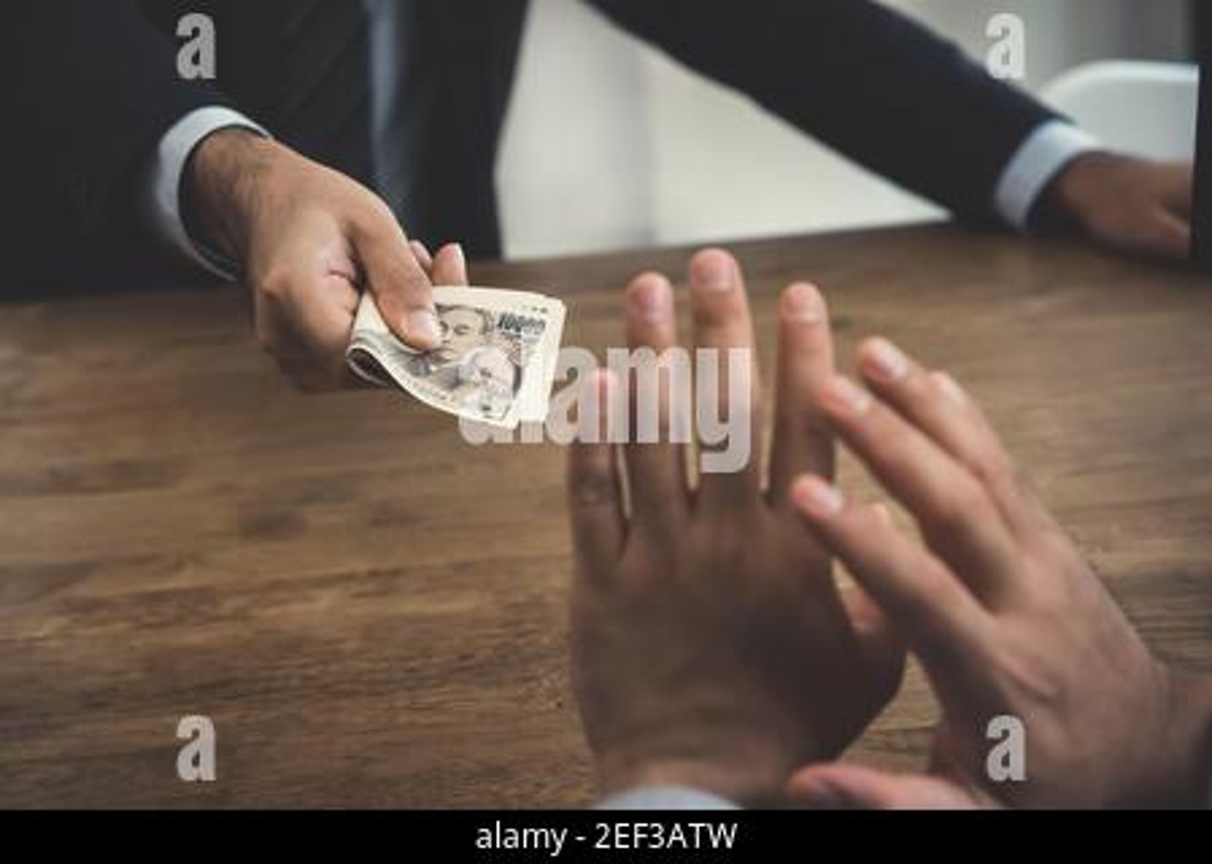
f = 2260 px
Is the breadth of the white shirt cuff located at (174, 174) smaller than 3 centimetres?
no
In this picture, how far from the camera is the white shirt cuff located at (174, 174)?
About 109 centimetres from the camera.
